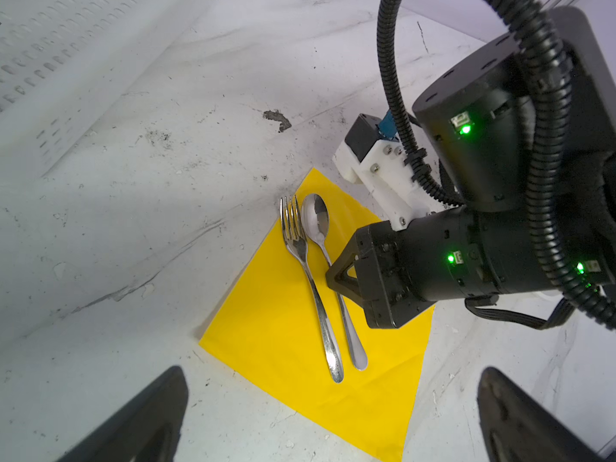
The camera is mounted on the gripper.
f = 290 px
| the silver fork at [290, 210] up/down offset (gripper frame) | 4 cm down |
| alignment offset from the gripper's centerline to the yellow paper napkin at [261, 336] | 6 cm to the left, 10 cm down |
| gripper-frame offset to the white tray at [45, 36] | 24 cm to the left, 11 cm up, 23 cm forward |
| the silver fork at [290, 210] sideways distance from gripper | 4 cm to the left |
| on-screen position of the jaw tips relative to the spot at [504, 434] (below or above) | above |
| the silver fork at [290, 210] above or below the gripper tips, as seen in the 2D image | above |
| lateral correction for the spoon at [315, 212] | left |
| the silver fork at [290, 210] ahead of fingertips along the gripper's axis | 21 cm |
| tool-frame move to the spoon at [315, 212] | 2 cm to the left, 4 cm down, 21 cm forward |
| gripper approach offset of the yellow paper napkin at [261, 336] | 12 cm |
